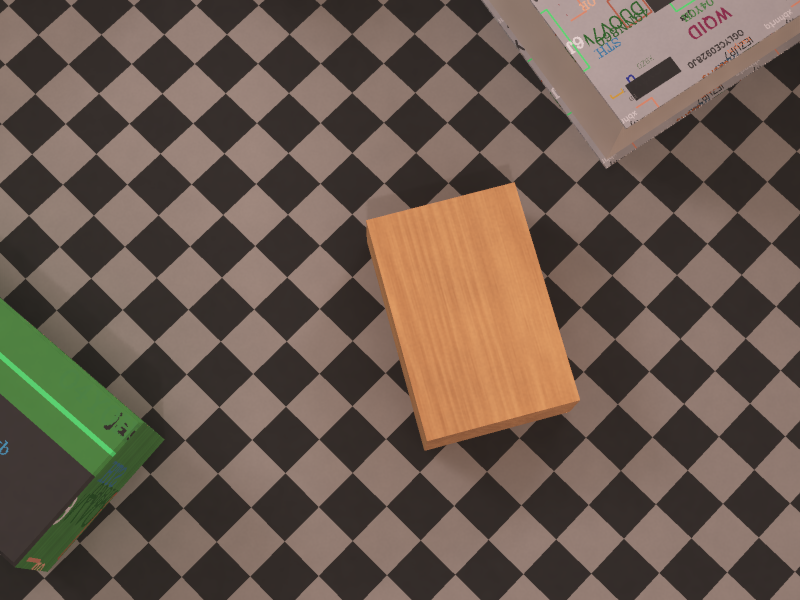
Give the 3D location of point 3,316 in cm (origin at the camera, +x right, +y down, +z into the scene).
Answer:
(-9.9, 0.4, 34.8)

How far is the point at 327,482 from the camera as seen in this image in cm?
37.5

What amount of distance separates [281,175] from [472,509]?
4.25 inches

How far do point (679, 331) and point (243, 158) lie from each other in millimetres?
132

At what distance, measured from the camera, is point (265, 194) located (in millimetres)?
393

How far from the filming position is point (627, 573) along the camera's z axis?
0.371m

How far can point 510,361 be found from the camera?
0.362 metres

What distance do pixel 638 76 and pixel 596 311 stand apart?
0.066 metres

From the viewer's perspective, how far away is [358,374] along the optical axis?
382mm

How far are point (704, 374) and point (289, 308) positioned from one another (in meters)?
0.116

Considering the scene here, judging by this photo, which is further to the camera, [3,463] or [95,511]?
[95,511]

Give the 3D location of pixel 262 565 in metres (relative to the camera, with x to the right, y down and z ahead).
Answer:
(-0.037, 0.071, 0.370)

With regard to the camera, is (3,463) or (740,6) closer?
(3,463)

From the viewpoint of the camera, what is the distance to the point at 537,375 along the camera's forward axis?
361 millimetres

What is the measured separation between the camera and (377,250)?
368 millimetres

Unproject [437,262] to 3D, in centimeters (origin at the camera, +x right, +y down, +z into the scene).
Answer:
(1.0, -1.0, 36.8)

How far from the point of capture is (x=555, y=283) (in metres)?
0.389

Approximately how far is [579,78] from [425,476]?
11.6 centimetres

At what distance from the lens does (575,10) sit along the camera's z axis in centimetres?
37.1

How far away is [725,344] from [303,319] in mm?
117
